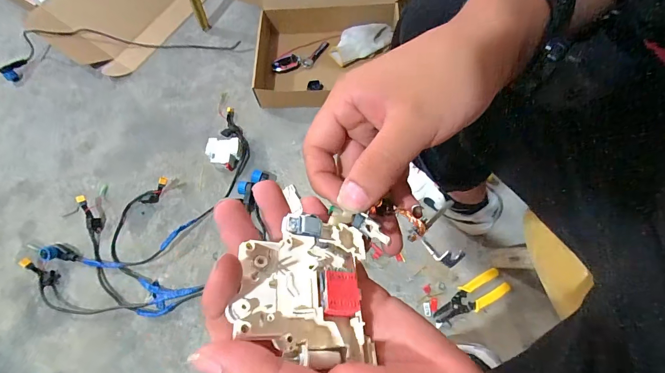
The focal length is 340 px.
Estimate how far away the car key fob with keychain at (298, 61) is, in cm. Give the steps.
Edge pixels: (271, 65), (329, 45)
Actual span: about 17.3 cm
Span in the image = sqrt((329 - 271)^2 + (65 - 45)^2) = 61 px
Distance = focal length * actual span / span in the image = 340 * 17.3 / 61 = 96.4 cm
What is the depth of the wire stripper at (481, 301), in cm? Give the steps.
Edge pixels: (435, 325), (507, 282)
Actual span: about 17.1 cm
Span in the image = sqrt((507 - 435)^2 + (325 - 282)^2) = 84 px
Distance = focal length * actual span / span in the image = 340 * 17.1 / 84 = 69.2 cm
